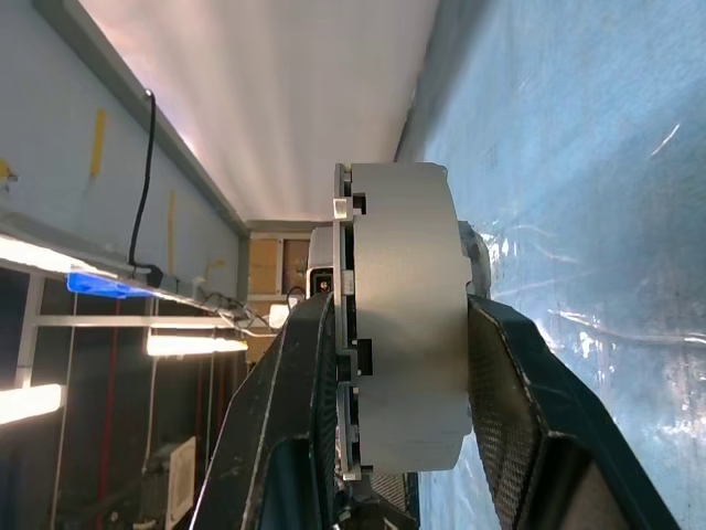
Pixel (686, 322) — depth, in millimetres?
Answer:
roughly 136 mm
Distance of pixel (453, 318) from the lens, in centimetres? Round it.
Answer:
roughly 9 cm
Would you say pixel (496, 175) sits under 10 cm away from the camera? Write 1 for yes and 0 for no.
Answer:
0
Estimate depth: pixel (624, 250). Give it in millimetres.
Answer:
roughly 166 mm
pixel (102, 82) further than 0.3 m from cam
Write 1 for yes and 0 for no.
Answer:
1
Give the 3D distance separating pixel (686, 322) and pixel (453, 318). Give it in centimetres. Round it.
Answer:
roughly 10 cm
